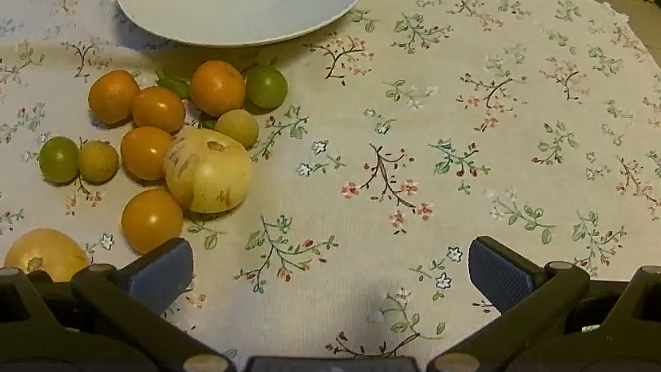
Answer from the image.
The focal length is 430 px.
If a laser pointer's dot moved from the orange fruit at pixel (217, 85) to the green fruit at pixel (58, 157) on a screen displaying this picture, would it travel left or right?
Left.
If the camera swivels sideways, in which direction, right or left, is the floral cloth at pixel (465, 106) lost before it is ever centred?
Left.
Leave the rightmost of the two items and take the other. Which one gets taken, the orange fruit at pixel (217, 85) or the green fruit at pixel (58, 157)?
The green fruit.
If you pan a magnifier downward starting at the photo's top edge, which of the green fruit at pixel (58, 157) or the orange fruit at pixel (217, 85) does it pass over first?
The orange fruit.
